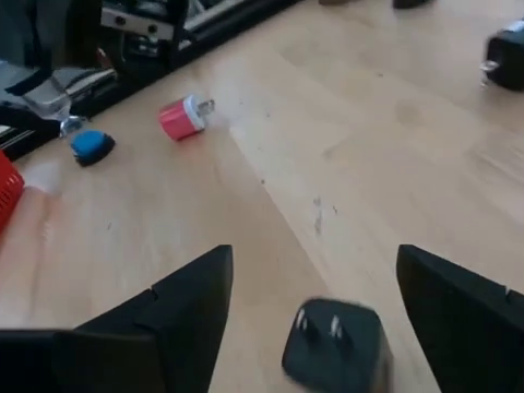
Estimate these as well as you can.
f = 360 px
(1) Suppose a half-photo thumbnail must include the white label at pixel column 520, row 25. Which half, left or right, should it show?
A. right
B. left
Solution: A
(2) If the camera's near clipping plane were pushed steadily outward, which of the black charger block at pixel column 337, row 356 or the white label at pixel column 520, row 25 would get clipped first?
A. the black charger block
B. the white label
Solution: A
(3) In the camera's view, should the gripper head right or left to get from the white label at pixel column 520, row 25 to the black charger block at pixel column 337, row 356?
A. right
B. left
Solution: B
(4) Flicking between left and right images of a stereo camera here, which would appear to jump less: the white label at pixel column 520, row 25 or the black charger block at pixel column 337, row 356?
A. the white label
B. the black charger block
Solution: A
